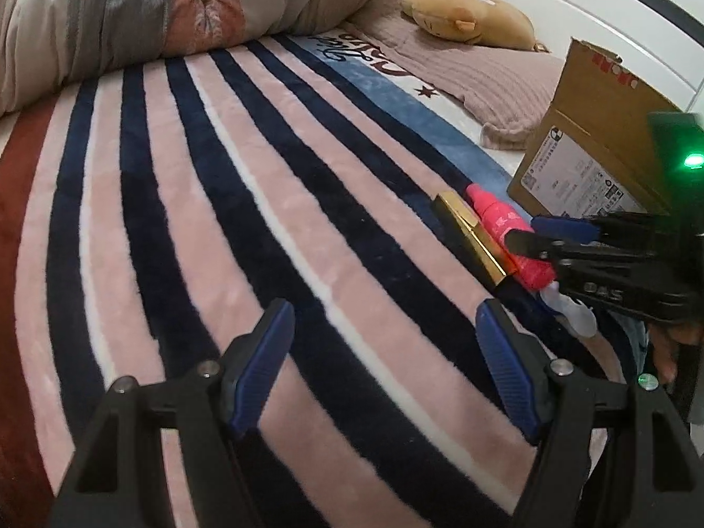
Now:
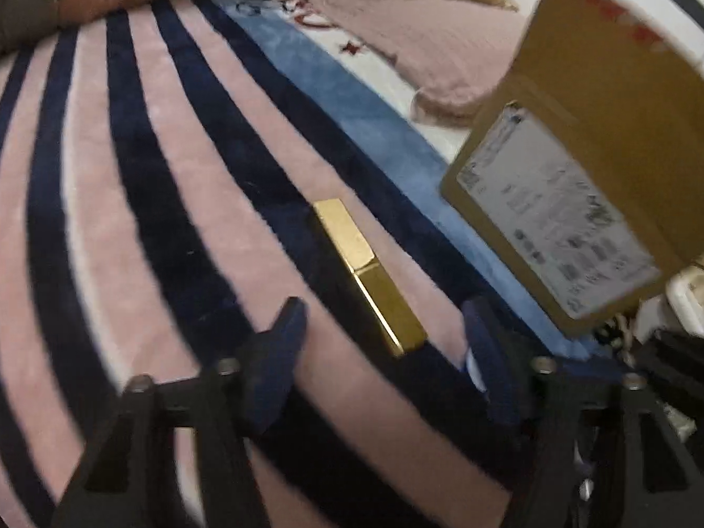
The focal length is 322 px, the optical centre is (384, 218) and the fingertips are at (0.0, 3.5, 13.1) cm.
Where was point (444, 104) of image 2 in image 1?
[504, 133]
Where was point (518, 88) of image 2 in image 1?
[556, 118]
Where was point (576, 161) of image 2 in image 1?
[596, 161]
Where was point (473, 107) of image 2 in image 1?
[524, 135]
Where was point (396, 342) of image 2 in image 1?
[500, 272]
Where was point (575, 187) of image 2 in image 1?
[597, 176]
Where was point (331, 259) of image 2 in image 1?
[452, 228]
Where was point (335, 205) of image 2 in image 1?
[449, 195]
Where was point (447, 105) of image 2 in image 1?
[506, 134]
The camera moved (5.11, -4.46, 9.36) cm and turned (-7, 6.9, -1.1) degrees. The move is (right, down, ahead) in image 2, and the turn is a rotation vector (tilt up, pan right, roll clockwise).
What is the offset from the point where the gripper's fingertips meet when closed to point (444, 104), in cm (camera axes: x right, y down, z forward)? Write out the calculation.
Match in image 1: (504, 133)
Lens distortion: too large to triangulate
Estimated depth ≈ 27.5 cm
Right of the camera ≈ 5.3 cm
Down from the camera ≈ -10.3 cm
Offset = (right, down, depth) - fingertips = (5.3, -10.3, 27.5) - (0.0, 3.5, 13.1) = (5.3, -13.8, 14.4) cm
Between the fingers? no
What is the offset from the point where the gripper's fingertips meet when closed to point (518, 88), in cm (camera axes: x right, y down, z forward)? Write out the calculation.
Match in image 1: (556, 118)
Lens distortion: too large to triangulate
Estimated depth ≈ 15.5 cm
Right of the camera ≈ 7.3 cm
Down from the camera ≈ -7.1 cm
Offset = (right, down, depth) - fingertips = (7.3, -7.1, 15.5) - (0.0, 3.5, 13.1) = (7.3, -10.6, 2.4) cm
Between the fingers? no
